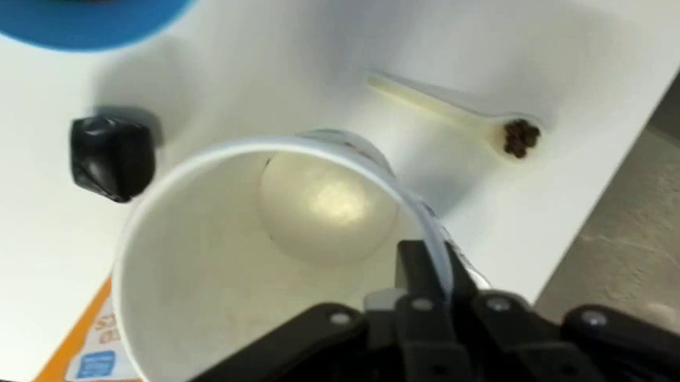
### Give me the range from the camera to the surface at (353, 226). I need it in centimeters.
23.9 cm

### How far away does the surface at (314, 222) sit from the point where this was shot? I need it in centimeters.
23.9 cm

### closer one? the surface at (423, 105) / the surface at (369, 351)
the surface at (369, 351)

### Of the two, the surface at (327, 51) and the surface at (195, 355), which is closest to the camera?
the surface at (195, 355)

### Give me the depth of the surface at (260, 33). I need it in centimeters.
38.5 cm

